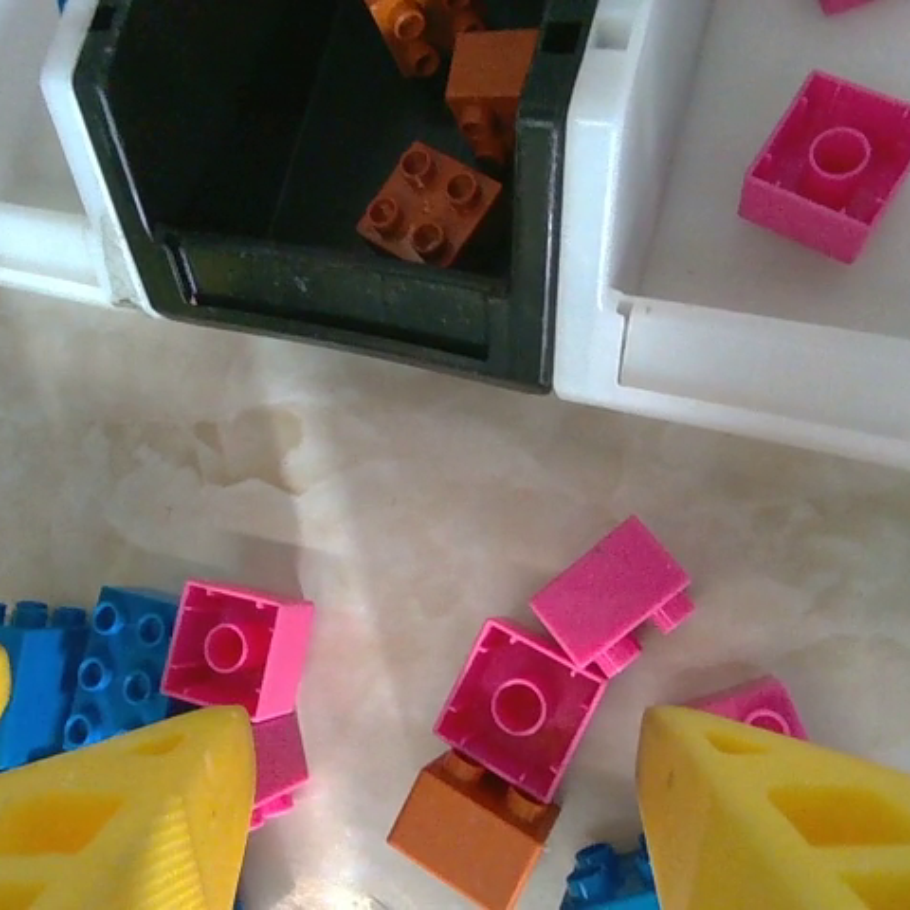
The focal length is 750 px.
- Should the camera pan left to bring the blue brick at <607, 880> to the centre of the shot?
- no
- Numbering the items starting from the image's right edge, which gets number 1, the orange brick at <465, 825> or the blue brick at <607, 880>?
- the blue brick
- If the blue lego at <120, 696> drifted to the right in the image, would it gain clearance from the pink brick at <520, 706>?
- no
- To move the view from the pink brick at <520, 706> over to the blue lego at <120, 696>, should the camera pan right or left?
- left
